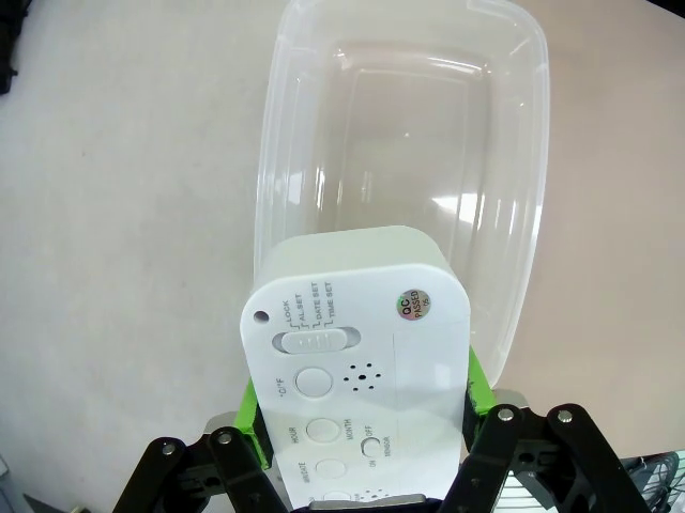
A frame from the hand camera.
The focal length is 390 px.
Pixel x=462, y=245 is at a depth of 37.8 centimeters.
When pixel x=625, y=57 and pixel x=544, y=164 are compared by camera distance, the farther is pixel x=625, y=57.
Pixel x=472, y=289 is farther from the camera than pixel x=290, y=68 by 10.1 centimeters.
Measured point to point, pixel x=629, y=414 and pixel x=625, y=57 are 44.0 centimeters apart.
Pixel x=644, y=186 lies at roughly 32.8 centimeters from the camera.
